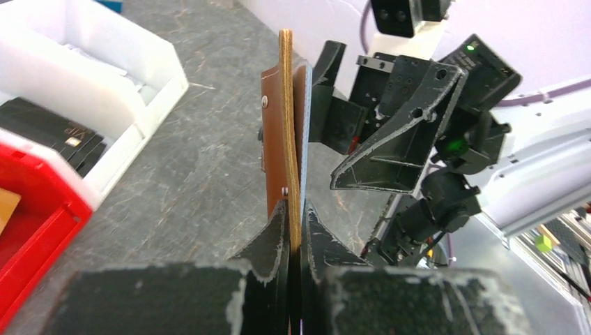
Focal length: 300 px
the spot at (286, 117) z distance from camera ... 99 millimeters
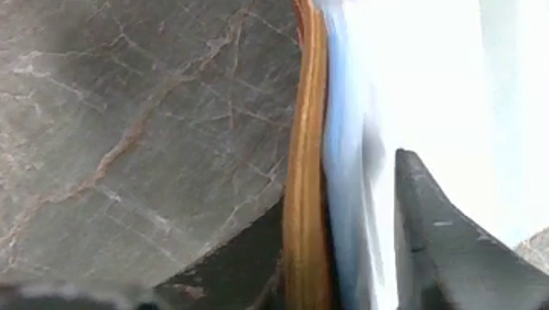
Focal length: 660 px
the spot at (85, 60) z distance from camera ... 177 millimeters
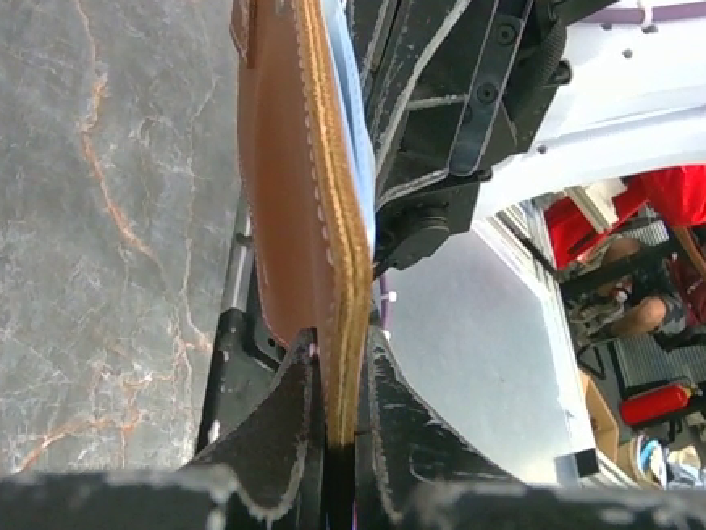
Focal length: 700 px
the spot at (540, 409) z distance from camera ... 774 millimeters
